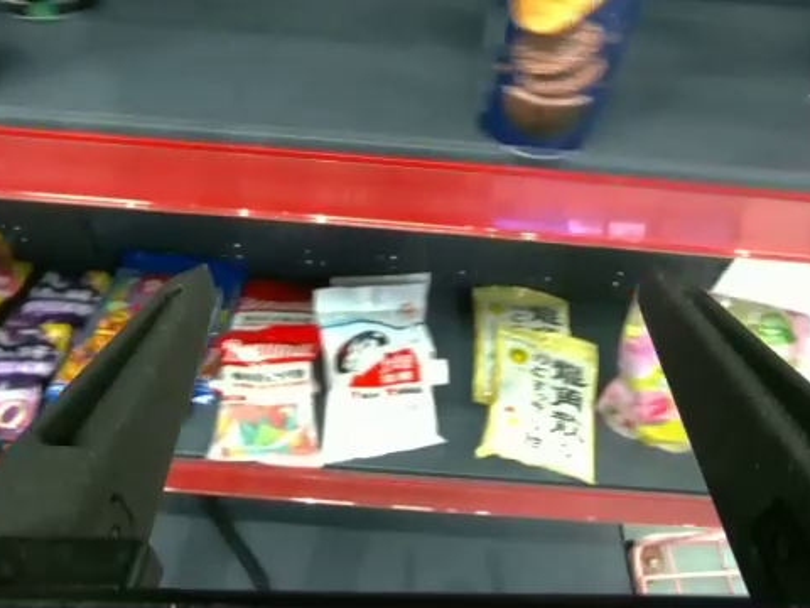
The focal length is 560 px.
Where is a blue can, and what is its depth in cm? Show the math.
Position in the image: (552, 68)
Edges: (498, 58), (609, 85)
Apparent size = √((609 − 498)² + (85 − 58)²) = 114 px
True size ≈ 5.8 cm
Depth = focal length × true size ÷ apparent size = 560 × 5.8 ÷ 114 = 28.5 cm
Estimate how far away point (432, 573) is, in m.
0.933
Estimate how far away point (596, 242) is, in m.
0.320
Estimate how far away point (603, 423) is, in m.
0.676
